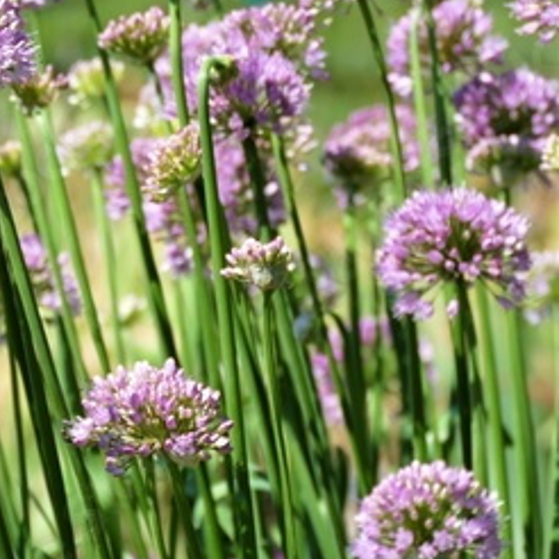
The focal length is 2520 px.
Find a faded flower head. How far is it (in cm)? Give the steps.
Pixel: (151, 416)
Opposite edges: (69, 421), (230, 421)
Size in the image = 230 - 69 = 161 px
True size ≈ 4.9 cm
Depth = focal length * true size / size in the image = 2520 * 4.9 / 161 = 76.7 cm
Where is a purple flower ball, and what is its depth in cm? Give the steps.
Pixel: (453, 248)
Opposite edges: (378, 260), (526, 242)
Size in the image = sqrt((526 - 378)^2 + (260 - 242)^2) = 149 px
True size ≈ 5.1 cm
Depth = focal length * true size / size in the image = 2520 * 5.1 / 149 = 86.3 cm
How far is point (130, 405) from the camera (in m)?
0.77
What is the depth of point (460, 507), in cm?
84.1
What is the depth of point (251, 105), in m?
0.93
